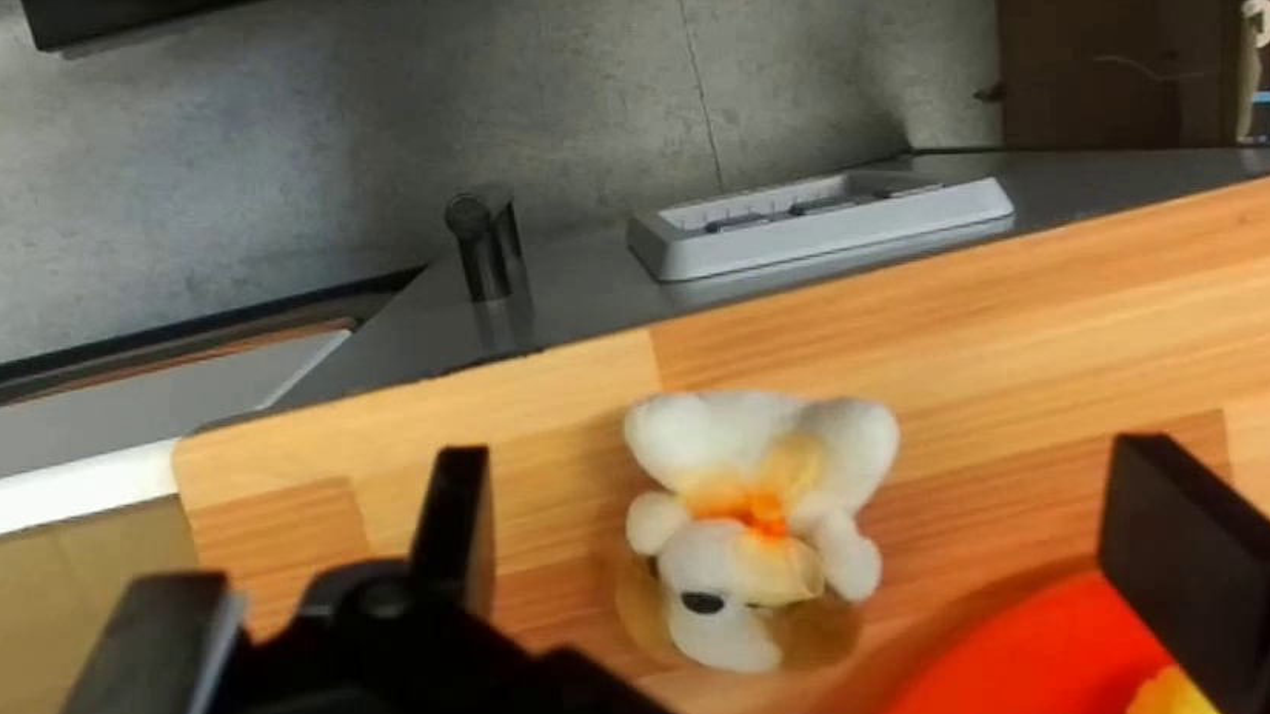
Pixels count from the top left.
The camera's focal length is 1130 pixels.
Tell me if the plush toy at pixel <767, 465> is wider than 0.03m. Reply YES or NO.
YES
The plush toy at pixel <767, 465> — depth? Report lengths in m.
0.213m
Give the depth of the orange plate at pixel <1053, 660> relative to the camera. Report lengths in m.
0.246m
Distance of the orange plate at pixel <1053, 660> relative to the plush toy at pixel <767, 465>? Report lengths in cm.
8.8cm
